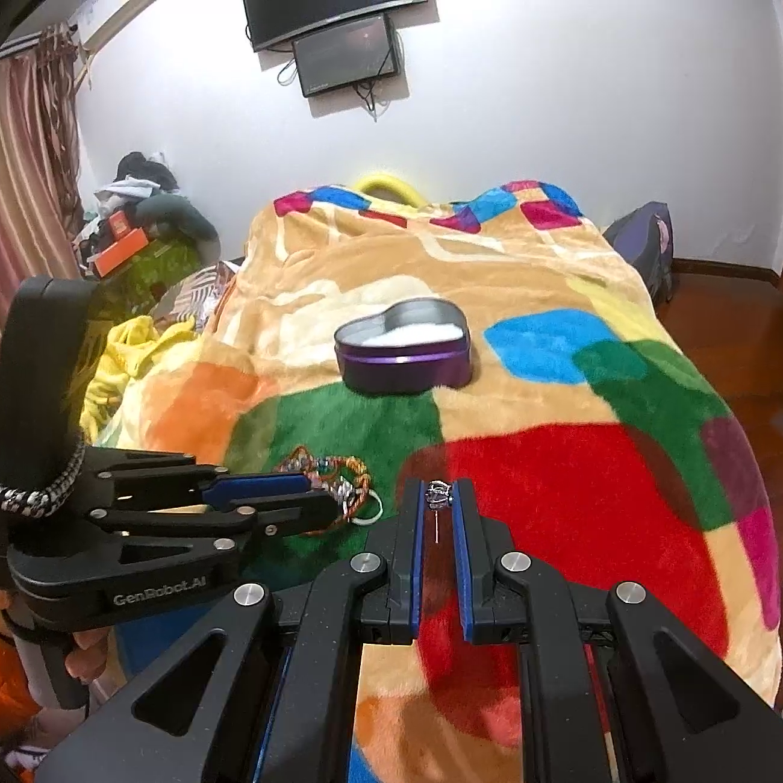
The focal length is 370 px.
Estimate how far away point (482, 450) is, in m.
0.203
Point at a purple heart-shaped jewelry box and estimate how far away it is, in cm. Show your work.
Location: (414, 368)
Opposite edges: (337, 356), (470, 338)
Size in the image = √((470 - 337)² + (356 - 338)²) = 134 px
Actual size ≈ 9.4 cm
Depth = focal length · actual size / size in the image = 370 · 9.4 / 134 = 26.0 cm
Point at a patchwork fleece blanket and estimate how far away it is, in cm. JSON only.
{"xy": [588, 436], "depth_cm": 19.4}
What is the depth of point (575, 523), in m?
0.161
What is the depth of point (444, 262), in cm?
40.9
